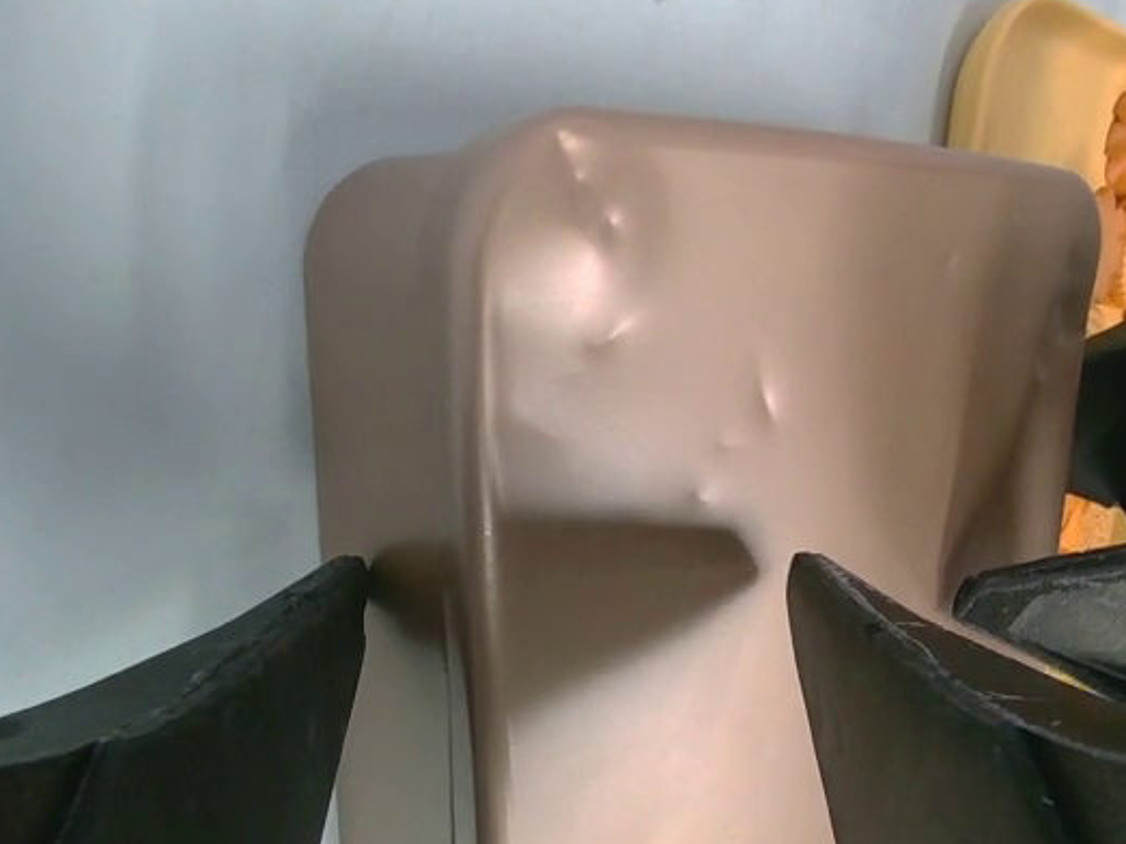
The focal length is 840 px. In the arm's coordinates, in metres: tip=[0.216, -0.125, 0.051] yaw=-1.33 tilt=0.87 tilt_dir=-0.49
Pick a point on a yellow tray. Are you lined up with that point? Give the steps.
Yellow tray: pixel (1045, 69)
Going straight down, the gripper lands at: (575, 573)
Error right in the image ≈ 0.234 m
Error up in the image ≈ 0.111 m
Image right, in the arm's axes = (cos(yaw), sin(yaw)) = (cos(-1.33), sin(-1.33)) = (0.238, -0.971)
Image up, in the arm's axes = (-sin(yaw), cos(yaw)) = (0.971, 0.238)
Move = error right * image right + error up * image up = 0.234 * (0.238, -0.971) + 0.111 * (0.971, 0.238) = (0.163, -0.201) m
Goal = tip + move = (0.216, -0.125) + (0.163, -0.201) = (0.379, -0.326) m
Distance to move = sqrt(0.163^2 + (-0.201)^2) = 0.259 m
Lined up (within 0.02 m)? 0.259 >= 0.02, so no
